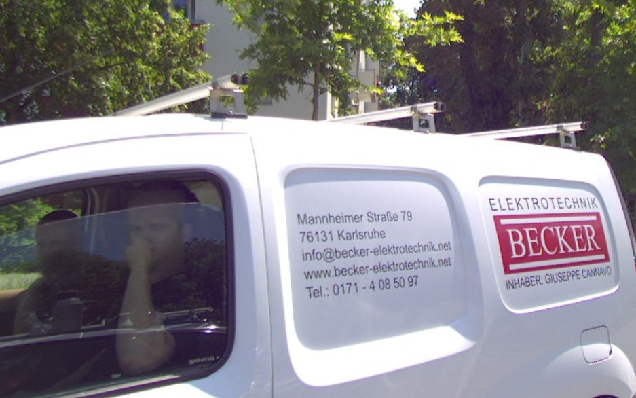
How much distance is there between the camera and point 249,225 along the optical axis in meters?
1.91

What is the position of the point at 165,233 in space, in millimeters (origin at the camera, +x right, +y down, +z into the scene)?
(-424, 93, 1963)

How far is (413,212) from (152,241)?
2.90 ft

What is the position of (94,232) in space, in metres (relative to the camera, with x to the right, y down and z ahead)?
(-0.53, 0.08, 1.68)

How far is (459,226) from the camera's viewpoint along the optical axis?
8.08 feet

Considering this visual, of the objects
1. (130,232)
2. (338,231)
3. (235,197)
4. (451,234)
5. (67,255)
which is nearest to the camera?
(130,232)

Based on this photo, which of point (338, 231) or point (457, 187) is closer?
point (338, 231)

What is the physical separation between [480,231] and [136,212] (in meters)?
1.25

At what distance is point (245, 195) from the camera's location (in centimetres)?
199

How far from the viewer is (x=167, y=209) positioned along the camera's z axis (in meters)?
1.99

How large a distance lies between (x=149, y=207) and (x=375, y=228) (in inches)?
28.3

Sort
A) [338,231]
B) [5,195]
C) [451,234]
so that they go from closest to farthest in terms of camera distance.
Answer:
[5,195], [338,231], [451,234]

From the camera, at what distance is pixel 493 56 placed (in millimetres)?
16001

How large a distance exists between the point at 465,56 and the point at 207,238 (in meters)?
14.8

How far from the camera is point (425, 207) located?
242 cm

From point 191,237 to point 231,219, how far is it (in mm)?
213

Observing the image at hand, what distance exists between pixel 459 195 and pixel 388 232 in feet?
1.33

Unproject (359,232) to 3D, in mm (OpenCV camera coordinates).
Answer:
(140, 106, 2196)

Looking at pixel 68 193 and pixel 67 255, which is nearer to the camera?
pixel 68 193

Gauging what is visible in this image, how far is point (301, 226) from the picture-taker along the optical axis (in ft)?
6.88

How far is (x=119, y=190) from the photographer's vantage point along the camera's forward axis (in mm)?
1847

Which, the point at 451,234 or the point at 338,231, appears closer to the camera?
the point at 338,231

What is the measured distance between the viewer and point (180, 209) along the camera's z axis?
2.11 m
